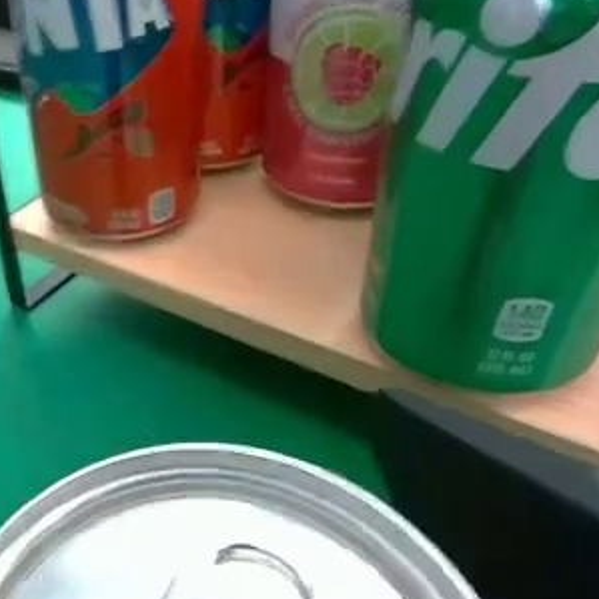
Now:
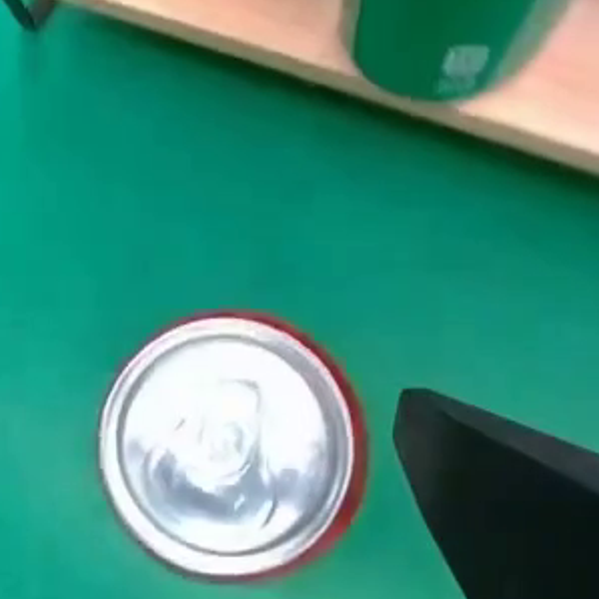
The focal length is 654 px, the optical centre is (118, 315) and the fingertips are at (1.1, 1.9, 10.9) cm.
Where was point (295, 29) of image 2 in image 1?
[311, 315]
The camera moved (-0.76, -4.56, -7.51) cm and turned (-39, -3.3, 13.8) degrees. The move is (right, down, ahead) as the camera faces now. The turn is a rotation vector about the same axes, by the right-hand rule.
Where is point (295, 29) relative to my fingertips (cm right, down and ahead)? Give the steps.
Same point in image 1: (311, 315)
Lens distortion: small
Corrected for the turn = (311, 315) rotated by (39, 3.3, -13.8) degrees = (349, -295)
Disparity in y = -295 - 29 = -324 px
Pixels from centre = -295 - 315 = -610 px
Depth = (focal length * move down - pixels from centre * move ahead) / disparity = (654 * (-4.56) - (-610) * (-7.51)) / (-324) = (-2982.24 - 4581.1) / (-324) = -7563.34 / (-324) = 23.3 cm
Right of the camera = (x - centre x) * depth / focal length = (295 - 118) * 23.3 / 654 = 6.3 cm
Down from the camera = (y - centre y) * depth / focal length = (29 - 315) * 23.3 / 654 = -10.2 cm
From the fingertips = (right, down, depth) - fingertips = (6.3, -10.2, 23.3) - (1.1, 1.9, 10.9) = (5.2, -12.1, 12.4) cm
Between the fingers? no
